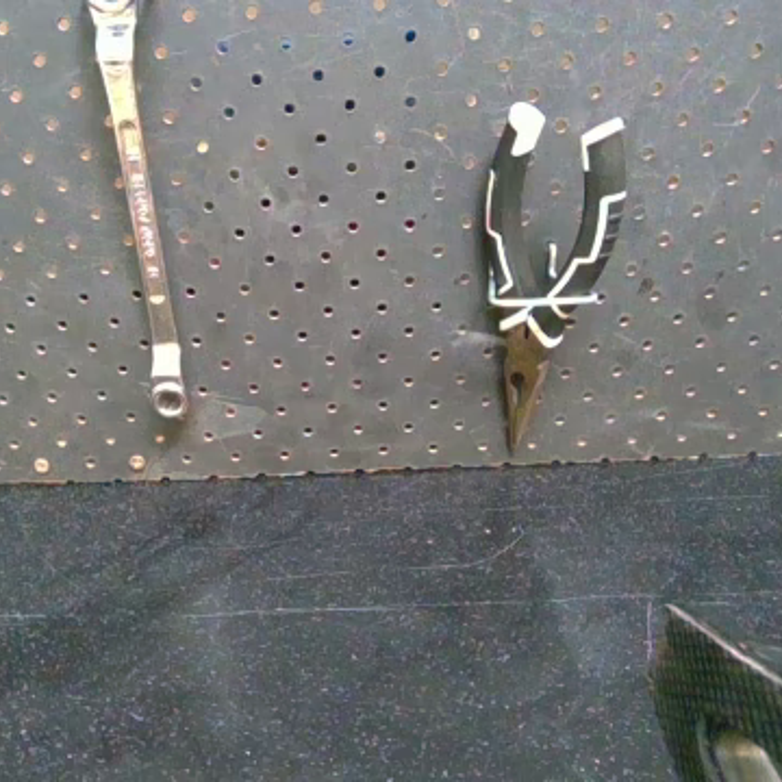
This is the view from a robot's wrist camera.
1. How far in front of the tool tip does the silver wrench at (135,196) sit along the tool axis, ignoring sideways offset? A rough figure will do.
About 23 centimeters along the axis.
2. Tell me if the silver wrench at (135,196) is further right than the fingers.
no
